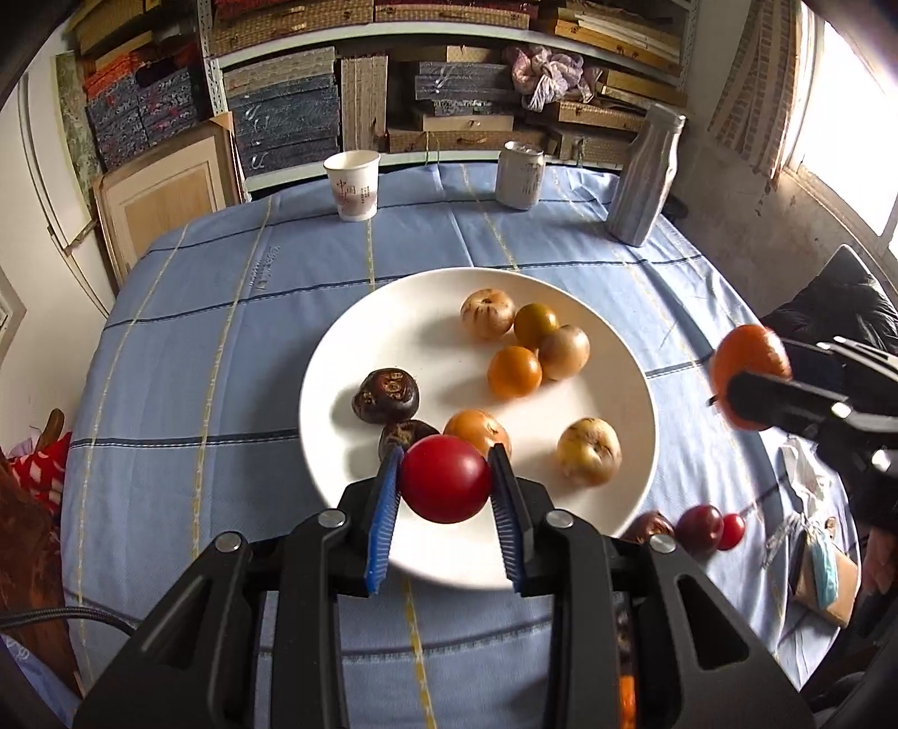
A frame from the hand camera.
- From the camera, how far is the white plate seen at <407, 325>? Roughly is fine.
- Around 11 inches
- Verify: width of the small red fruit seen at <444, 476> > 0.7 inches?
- Yes
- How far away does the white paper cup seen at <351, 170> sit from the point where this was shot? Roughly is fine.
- Around 14 inches
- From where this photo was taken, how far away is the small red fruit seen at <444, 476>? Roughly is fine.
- Around 4 inches
